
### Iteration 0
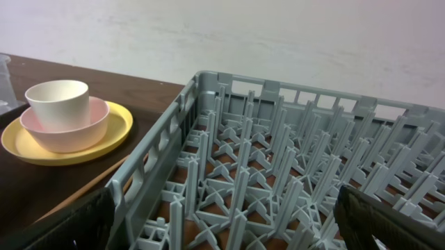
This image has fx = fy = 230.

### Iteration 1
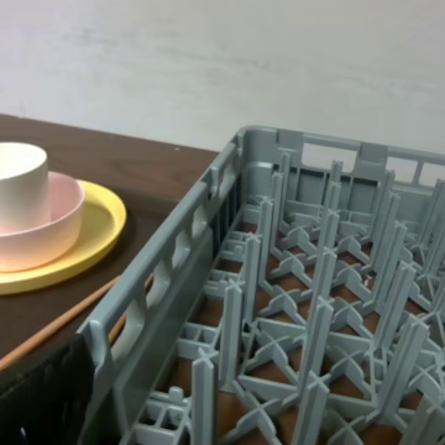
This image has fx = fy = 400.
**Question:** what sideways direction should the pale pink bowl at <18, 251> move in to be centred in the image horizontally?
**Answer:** Right

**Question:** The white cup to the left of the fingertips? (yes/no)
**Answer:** Yes

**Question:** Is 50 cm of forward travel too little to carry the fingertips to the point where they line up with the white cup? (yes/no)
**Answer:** No

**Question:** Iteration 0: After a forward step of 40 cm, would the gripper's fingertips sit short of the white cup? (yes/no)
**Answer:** No

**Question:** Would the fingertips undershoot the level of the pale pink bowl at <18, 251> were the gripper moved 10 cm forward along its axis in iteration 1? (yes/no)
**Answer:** Yes

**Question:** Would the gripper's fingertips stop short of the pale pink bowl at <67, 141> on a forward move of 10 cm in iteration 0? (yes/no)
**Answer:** Yes

